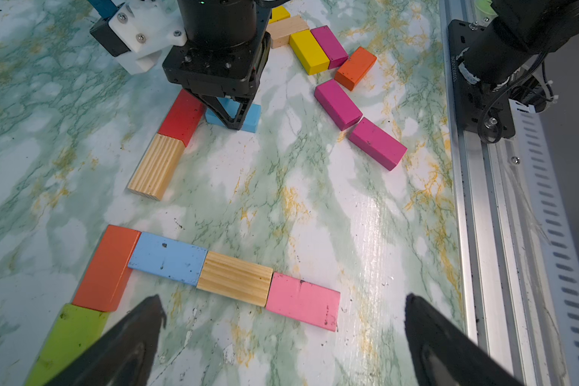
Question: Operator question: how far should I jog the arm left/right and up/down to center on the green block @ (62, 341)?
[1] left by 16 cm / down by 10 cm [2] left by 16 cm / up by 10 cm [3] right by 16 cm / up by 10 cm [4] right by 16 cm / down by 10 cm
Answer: [1] left by 16 cm / down by 10 cm

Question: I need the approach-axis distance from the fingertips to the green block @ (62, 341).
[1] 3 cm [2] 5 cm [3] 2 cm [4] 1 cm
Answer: [2] 5 cm

